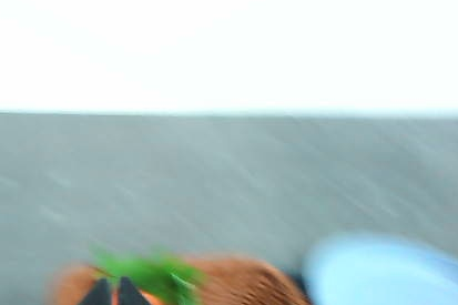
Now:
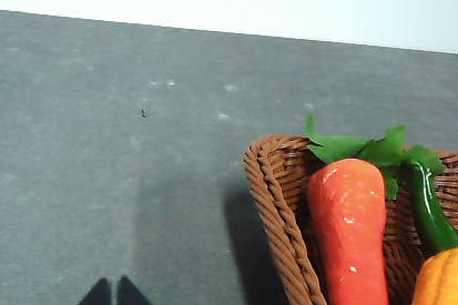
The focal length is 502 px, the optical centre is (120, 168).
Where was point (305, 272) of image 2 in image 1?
out of view
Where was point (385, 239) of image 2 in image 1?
out of view
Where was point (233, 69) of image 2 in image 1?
[51, 146]
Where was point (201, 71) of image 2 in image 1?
[21, 153]
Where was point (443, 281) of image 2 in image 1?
out of view
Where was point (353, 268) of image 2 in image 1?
out of view
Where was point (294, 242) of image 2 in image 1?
out of view
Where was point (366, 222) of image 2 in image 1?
out of view
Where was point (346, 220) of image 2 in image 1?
out of view
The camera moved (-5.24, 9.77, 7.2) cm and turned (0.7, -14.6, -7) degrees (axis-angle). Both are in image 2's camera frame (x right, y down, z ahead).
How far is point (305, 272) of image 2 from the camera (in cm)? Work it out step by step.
Same point in image 1: out of view, so can't triangulate
Depth: about 22.3 cm
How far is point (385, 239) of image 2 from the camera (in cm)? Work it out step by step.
Same point in image 1: out of view, so can't triangulate
Depth: about 32.4 cm
